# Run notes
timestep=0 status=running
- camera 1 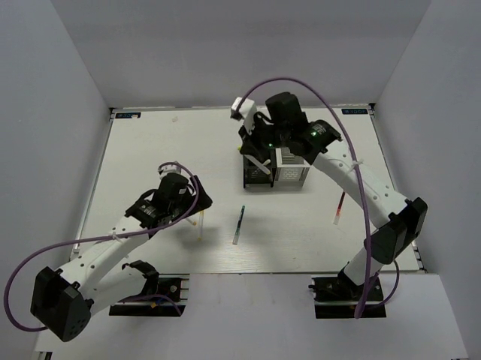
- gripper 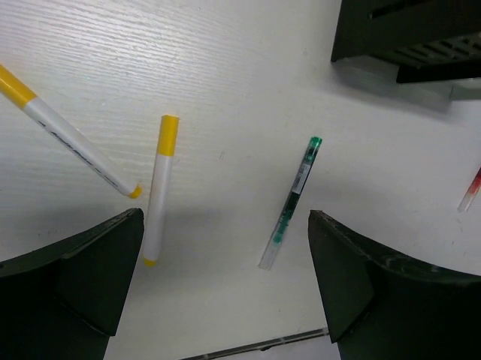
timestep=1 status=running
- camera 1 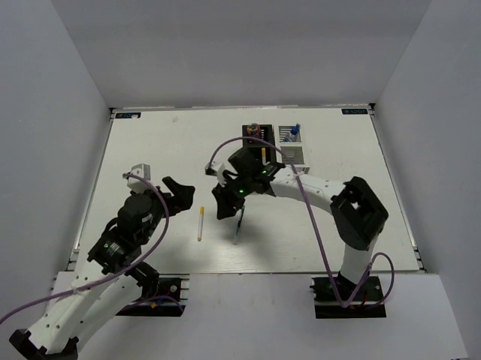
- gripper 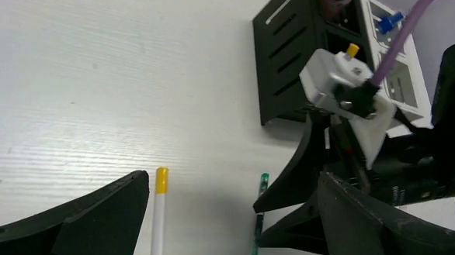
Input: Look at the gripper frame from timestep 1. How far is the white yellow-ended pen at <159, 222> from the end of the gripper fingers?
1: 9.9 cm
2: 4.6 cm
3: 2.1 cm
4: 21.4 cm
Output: 4
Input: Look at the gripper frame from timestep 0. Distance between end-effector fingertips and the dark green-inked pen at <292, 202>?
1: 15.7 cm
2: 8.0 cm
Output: 1
